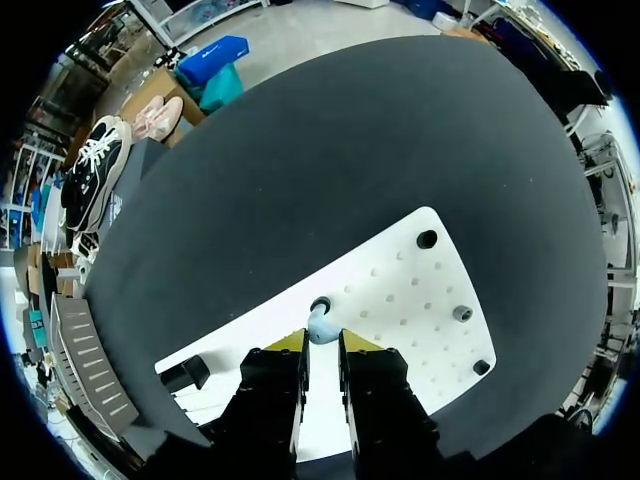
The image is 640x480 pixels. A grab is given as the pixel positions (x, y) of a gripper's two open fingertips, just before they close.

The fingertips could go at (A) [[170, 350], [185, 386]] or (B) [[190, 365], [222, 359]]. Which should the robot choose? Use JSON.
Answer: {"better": "B", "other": "misses"}

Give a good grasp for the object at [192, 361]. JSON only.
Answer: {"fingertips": [[183, 336], [226, 393]]}

